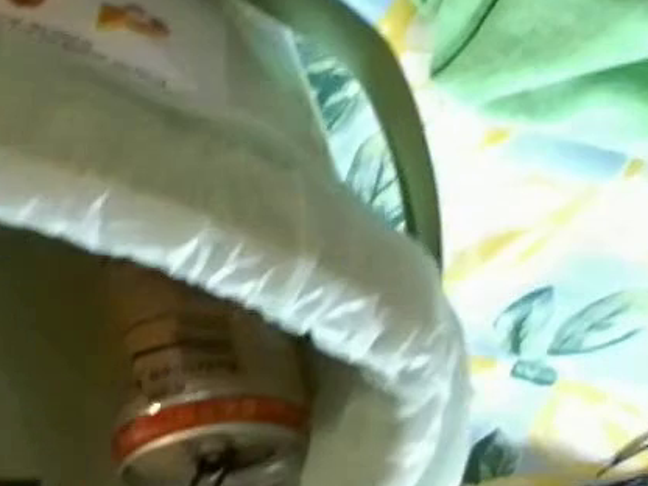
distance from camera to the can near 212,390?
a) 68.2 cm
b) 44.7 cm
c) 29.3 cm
c
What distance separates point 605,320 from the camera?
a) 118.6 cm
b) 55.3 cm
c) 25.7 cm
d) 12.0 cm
b
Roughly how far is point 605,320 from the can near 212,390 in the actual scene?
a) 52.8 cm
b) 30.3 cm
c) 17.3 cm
b
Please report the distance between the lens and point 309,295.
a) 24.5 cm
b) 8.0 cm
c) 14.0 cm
a
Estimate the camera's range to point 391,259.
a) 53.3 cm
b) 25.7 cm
b
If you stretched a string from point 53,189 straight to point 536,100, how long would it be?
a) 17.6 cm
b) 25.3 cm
b
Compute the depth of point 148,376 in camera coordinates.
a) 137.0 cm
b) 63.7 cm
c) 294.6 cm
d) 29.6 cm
d
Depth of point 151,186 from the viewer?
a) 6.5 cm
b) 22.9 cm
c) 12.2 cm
b
